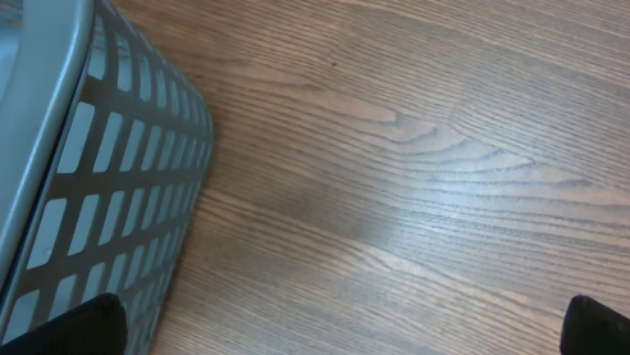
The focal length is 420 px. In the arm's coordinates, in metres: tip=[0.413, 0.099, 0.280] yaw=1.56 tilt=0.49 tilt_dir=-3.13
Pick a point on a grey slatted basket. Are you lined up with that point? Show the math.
Grey slatted basket: pixel (71, 121)
Spot straight below the gripper: (342, 220)
Gap right in the picture: about -0.090 m
Gap up in the picture: about 0.052 m
Picture right, in the arm's axes = (cos(yaw), sin(yaw)) = (cos(1.56), sin(1.56)) = (0.011, 1.000)
Picture up, in the arm's axes = (-sin(yaw), cos(yaw)) = (-1.000, 0.011)
Move = gap right * picture right + gap up * picture up = -0.090 * (0.011, 1.000) + 0.052 * (-1.000, 0.011) = (-0.053, -0.089) m
Target = tip + move = (0.413, 0.099) + (-0.053, -0.089) = (0.360, 0.010) m
Length of the move = sqrt((-0.053)^2 + (-0.089)^2) = 0.104 m
Lined up (within 0.02 m)? 0.104 >= 0.02, so no
